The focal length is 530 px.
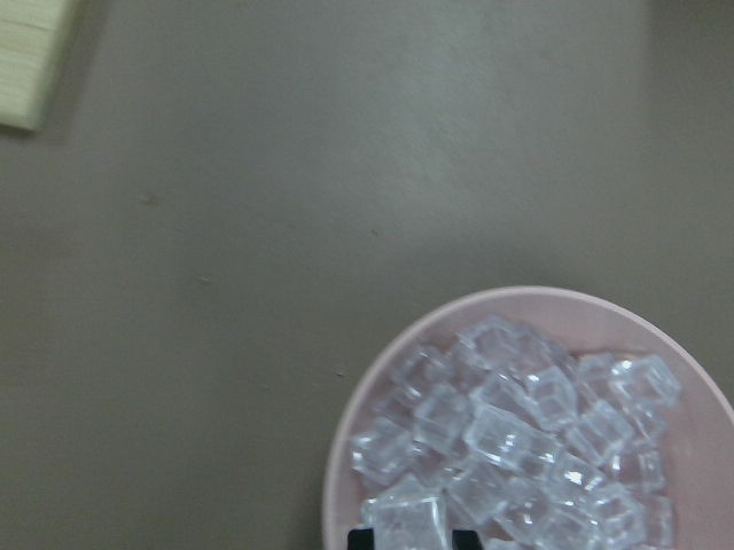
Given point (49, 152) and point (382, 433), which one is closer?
point (382, 433)

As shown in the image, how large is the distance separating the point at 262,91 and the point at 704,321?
1.118 ft

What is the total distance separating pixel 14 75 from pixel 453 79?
0.292 meters

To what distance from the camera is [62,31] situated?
13.94 inches

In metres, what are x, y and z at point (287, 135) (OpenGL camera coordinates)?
(-0.055, 0.094, -0.362)

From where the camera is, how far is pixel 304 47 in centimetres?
37.8

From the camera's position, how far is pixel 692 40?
1.335ft

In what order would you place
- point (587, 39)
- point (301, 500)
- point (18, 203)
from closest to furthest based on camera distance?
point (301, 500) < point (18, 203) < point (587, 39)

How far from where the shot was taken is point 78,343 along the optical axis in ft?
1.054

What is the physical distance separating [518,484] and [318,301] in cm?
15.7

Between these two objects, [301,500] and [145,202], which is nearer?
[301,500]

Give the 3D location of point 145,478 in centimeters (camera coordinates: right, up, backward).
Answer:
(-13.0, -11.9, -30.8)

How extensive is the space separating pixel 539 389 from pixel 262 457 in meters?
0.165

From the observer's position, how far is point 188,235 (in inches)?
13.44

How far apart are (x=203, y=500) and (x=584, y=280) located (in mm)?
277

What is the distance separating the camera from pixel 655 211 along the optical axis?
37.2 centimetres

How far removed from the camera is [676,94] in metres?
0.395

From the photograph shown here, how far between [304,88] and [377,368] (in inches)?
8.80

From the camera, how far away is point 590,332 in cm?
27.3

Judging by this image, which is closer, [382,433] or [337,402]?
[382,433]

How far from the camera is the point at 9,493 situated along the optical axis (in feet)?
0.985

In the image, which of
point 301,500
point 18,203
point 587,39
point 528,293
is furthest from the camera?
point 587,39

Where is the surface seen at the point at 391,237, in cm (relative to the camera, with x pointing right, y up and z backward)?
(1.5, 2.4, -35.3)
